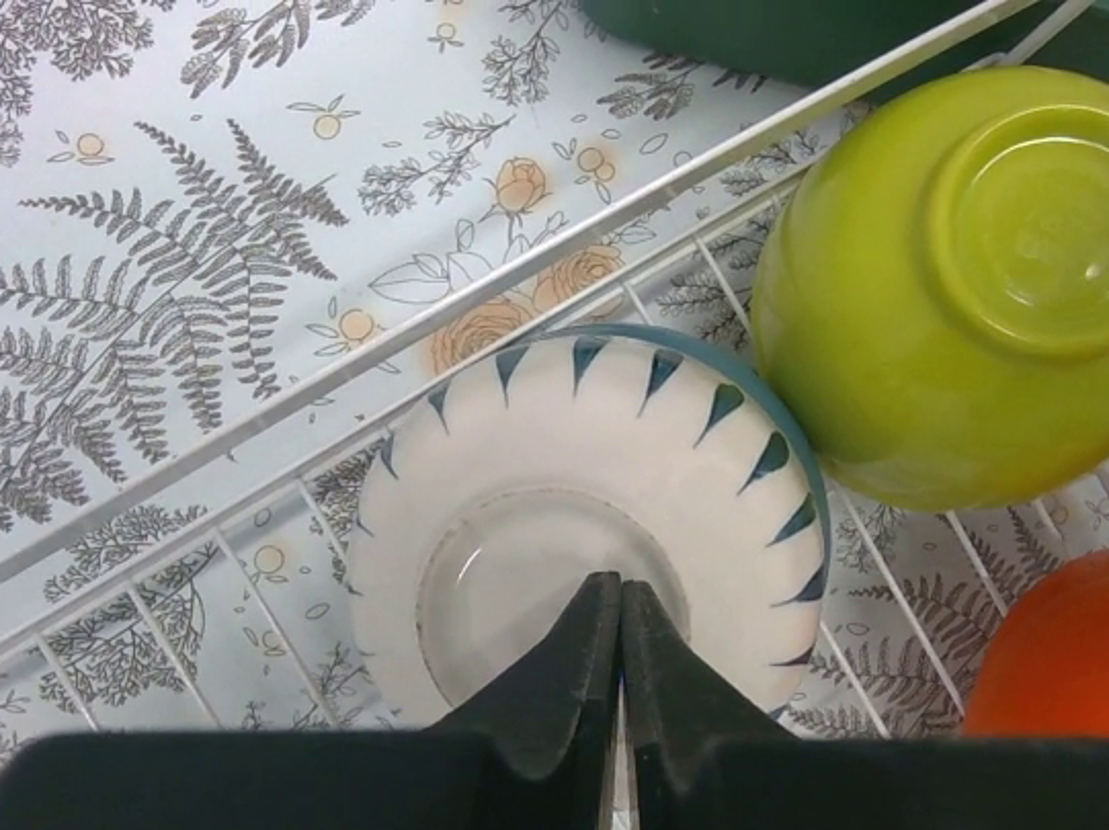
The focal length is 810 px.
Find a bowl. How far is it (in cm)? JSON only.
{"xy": [993, 277], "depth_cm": 16.3}
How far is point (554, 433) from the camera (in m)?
0.16
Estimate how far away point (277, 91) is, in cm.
26.2
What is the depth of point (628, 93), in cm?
27.8
